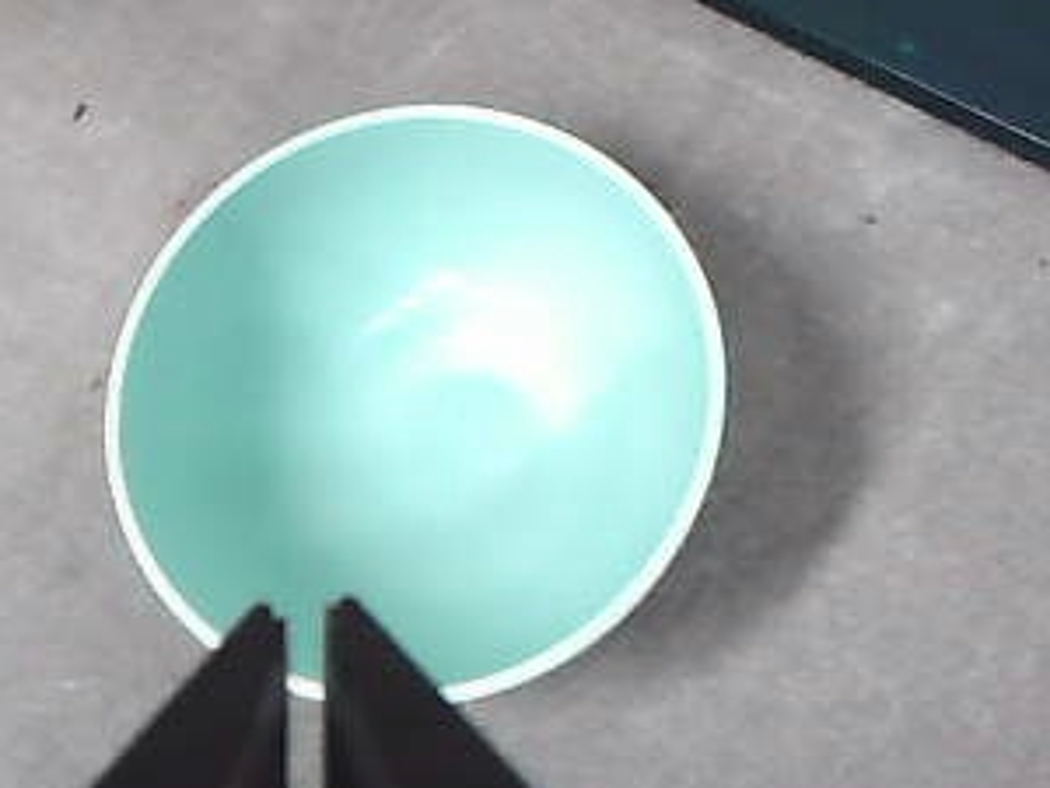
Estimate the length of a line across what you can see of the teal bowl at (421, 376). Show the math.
Real size ≈ 12.1 cm
Edges: (111, 387), (723, 414)
Size in the image = sqrt((723 - 111)^2 + (414 - 387)^2) = 613 px
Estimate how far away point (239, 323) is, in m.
0.341
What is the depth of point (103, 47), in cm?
41.9
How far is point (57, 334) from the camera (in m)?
0.390
